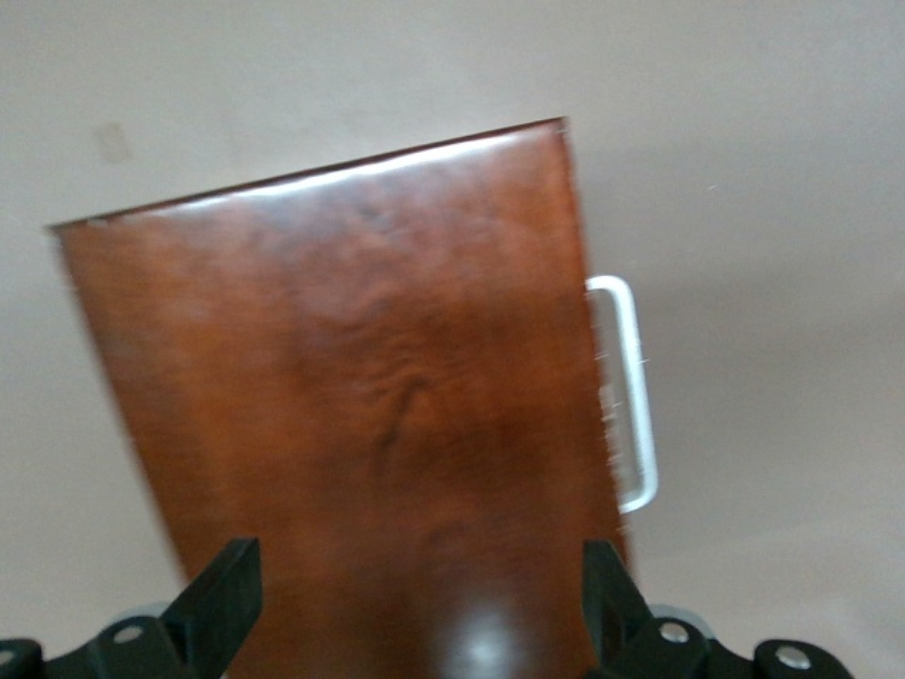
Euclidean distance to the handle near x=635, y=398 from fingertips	399 millimetres
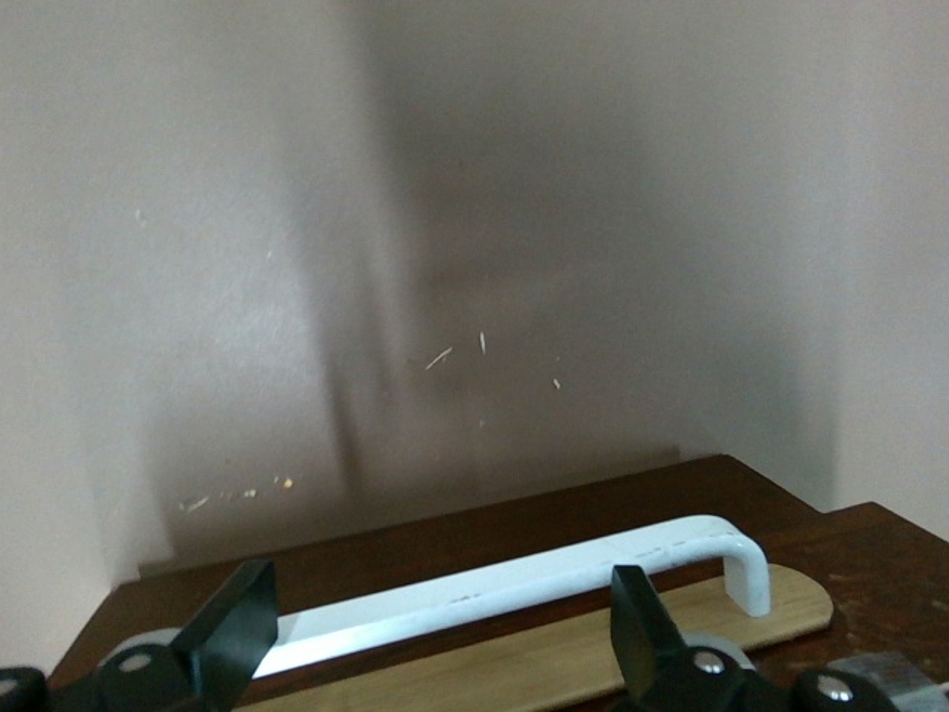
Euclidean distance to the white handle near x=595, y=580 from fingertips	48 millimetres
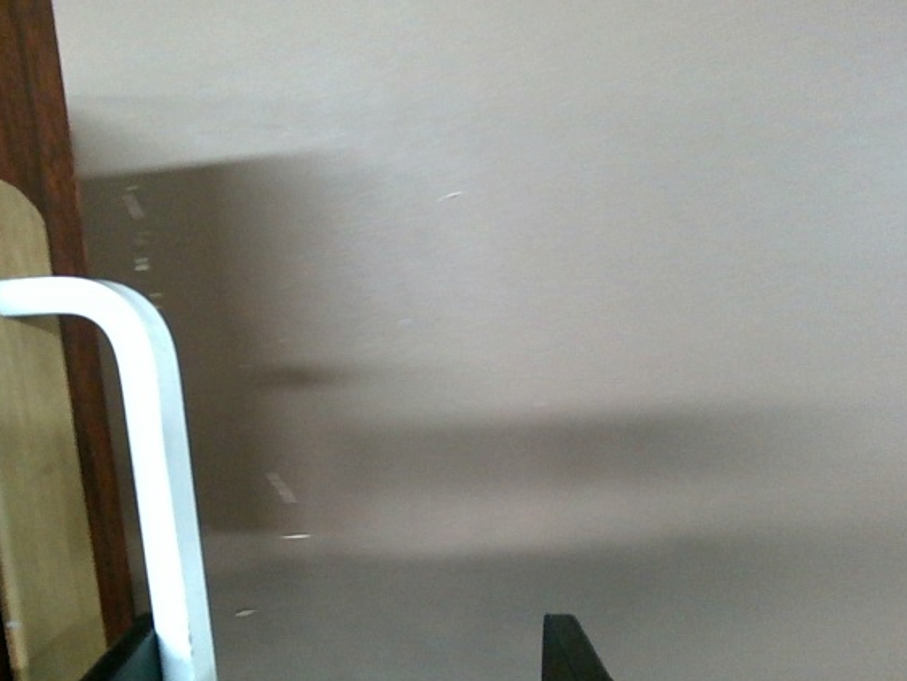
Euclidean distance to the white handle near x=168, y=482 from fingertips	67 millimetres
